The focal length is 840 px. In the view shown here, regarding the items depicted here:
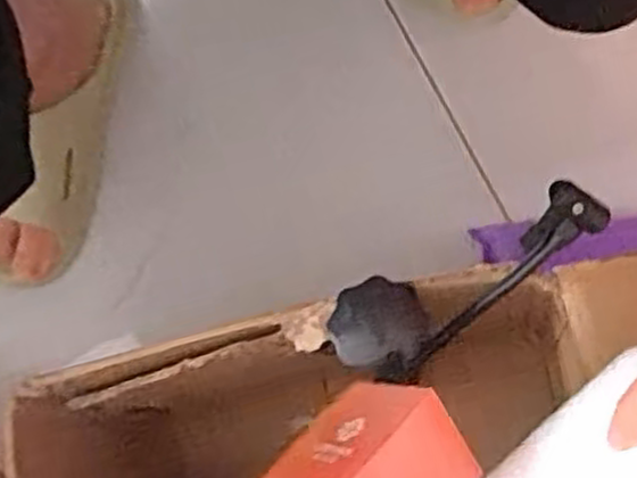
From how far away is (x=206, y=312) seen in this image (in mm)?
670

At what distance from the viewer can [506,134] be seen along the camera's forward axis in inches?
24.93

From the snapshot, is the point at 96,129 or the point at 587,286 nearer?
the point at 587,286

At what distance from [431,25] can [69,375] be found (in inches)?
14.32

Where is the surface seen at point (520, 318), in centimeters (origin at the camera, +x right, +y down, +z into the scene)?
(12.7, 5.0, 51.9)

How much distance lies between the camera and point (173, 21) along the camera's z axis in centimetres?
71.6

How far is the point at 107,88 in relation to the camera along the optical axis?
0.704m

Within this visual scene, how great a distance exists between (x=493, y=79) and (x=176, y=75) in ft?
0.811

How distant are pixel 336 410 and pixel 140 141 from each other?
375mm

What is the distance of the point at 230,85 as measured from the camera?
0.713 metres

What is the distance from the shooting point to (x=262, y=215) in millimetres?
694

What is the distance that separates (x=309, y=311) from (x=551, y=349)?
0.155 m

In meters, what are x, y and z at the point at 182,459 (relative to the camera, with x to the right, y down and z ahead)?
(-0.085, 0.149, 0.610)

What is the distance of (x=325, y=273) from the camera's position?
0.678 meters

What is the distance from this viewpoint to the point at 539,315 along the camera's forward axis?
510mm

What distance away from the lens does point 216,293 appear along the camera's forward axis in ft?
2.214

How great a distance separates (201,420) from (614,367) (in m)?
0.364

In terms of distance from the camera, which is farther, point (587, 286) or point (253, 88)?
point (253, 88)

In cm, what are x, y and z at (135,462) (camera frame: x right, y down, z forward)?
(-11.5, 15.0, 61.3)

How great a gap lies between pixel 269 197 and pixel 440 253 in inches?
5.62
